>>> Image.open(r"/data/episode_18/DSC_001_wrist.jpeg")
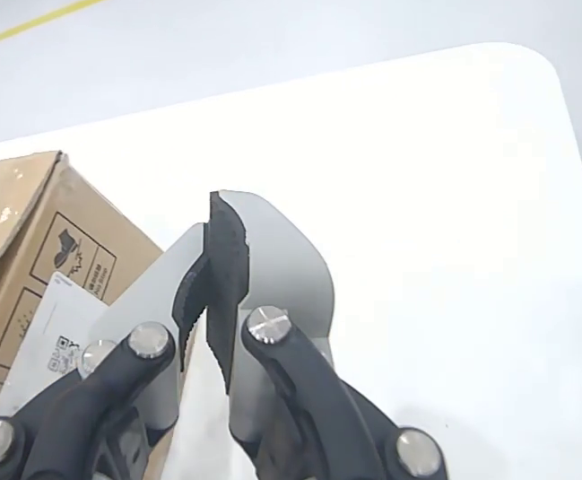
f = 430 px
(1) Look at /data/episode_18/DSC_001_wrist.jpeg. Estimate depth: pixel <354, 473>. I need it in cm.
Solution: 6.6
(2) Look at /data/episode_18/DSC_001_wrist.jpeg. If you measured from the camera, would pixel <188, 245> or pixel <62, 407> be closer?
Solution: pixel <62, 407>
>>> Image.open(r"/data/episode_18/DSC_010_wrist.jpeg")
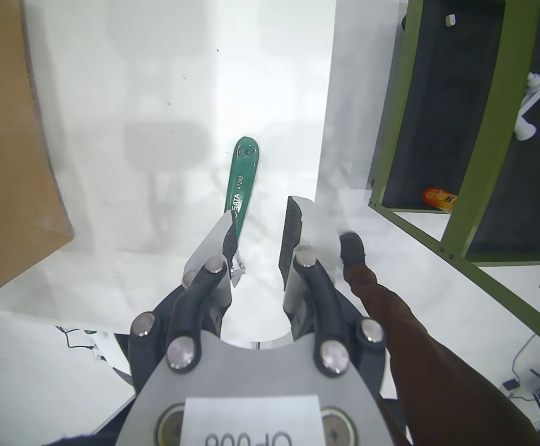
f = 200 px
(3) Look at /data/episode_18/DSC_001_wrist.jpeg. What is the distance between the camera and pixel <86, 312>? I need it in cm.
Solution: 20.0
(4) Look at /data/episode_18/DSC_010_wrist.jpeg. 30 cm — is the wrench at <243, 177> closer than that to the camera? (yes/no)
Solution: Yes.
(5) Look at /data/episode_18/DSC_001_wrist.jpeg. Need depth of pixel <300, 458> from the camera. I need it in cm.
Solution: 7.5
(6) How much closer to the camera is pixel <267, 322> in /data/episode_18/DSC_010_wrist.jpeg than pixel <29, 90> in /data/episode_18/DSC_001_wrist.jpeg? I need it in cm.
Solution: 161.1
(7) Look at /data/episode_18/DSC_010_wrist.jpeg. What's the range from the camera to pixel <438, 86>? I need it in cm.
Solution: 54.8
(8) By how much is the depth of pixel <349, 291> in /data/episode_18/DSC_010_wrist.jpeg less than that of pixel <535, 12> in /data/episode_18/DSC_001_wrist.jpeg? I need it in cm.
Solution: 21.4
